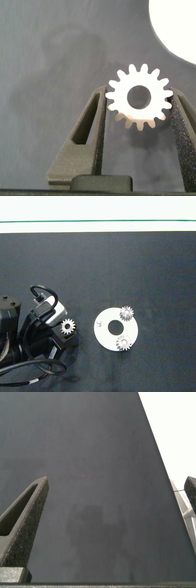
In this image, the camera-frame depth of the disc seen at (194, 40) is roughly 17.3 cm.
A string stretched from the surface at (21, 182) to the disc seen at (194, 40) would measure 23.4 cm.
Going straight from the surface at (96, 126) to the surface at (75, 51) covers 13.0 cm.
